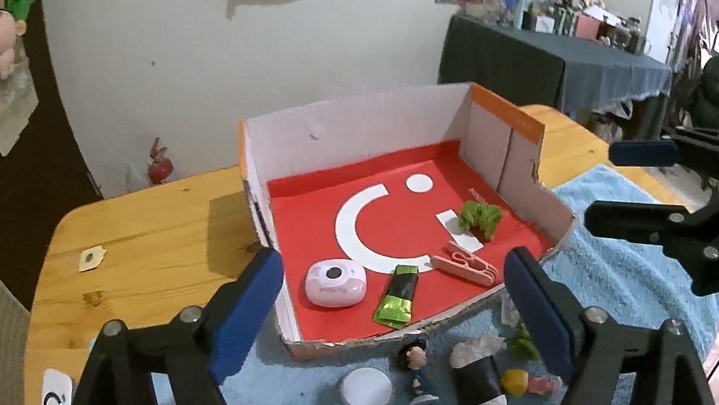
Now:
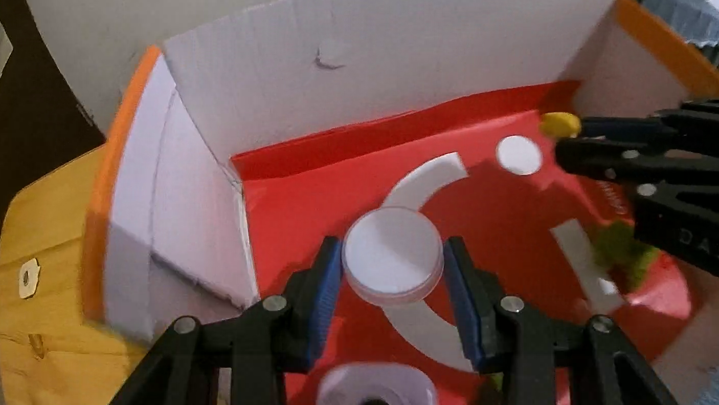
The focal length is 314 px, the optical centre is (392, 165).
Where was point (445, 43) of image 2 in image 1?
[369, 126]
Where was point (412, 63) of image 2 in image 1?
[354, 136]
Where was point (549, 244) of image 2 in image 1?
[434, 222]
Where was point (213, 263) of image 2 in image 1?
[261, 215]
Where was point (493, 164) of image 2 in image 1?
[403, 188]
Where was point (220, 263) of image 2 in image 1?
[263, 218]
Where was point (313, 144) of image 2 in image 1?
[308, 177]
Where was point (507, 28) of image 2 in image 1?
[401, 115]
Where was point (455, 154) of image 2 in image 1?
[381, 184]
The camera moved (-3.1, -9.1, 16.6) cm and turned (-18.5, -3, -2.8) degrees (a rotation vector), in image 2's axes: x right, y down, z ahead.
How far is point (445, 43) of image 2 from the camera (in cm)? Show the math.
Same point in image 1: (369, 126)
Lens distortion: too large to triangulate
Estimated depth ≈ 15.9 cm
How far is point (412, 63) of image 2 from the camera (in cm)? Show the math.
Same point in image 1: (354, 136)
Lens distortion: small
Corrected for the turn = (354, 136) rotated by (18.5, 3, 2.8) degrees = (372, 25)
Shift in x = 372 − 412 = -40 px
Pixels from centre = 372 − 392 = -20 px
Depth = (focal length × move right − pixels from centre × move ahead) / shift = (314 × (-3.1) − (-20) × 16.6) / (-40) = (-973.4 − (-332)) / (-40) = -641.4 / (-40) = 16.0 cm
